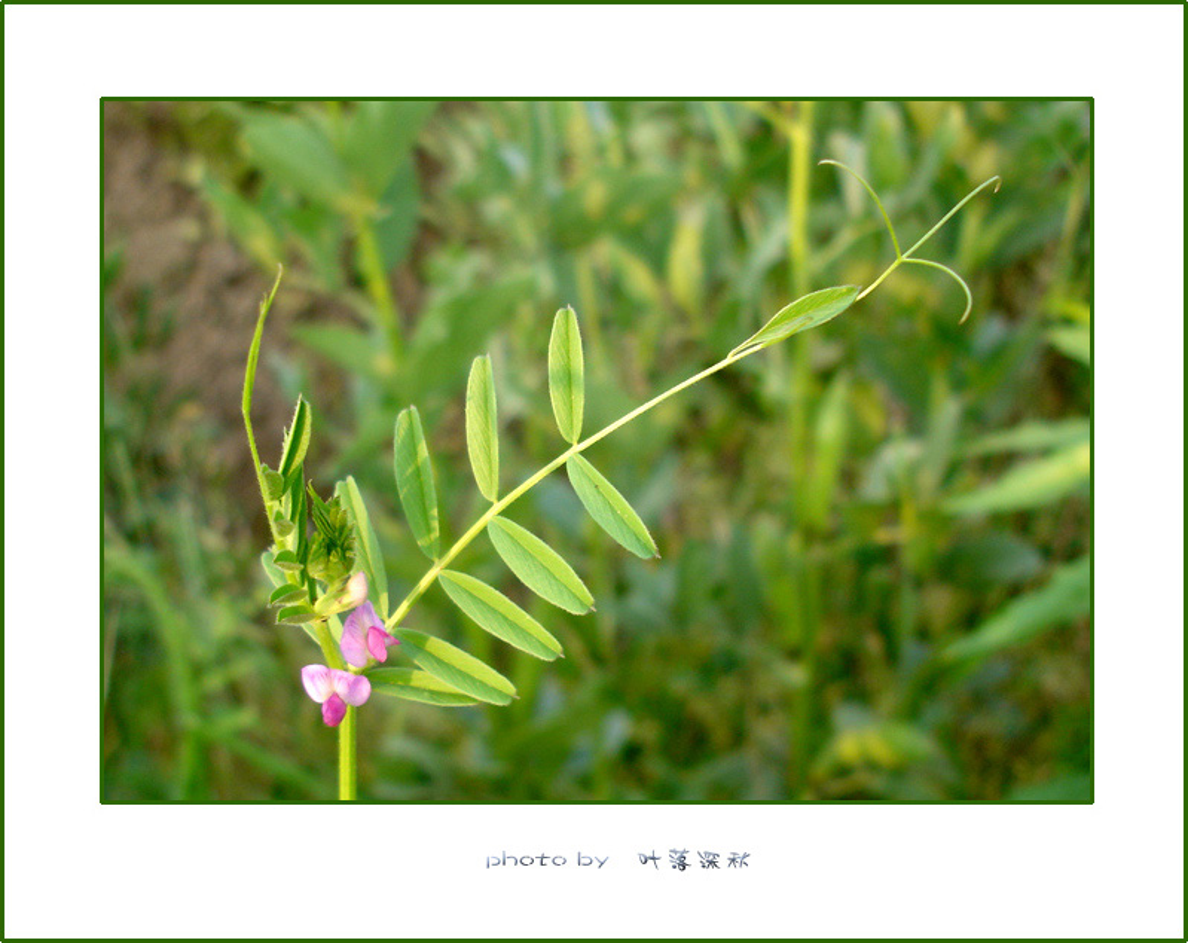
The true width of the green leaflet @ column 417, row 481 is 0.5 cm.
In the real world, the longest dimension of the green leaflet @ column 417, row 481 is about 2.0 cm.
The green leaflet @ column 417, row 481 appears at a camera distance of 22.6 cm.
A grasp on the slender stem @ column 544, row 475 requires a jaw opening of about 0.1 cm.
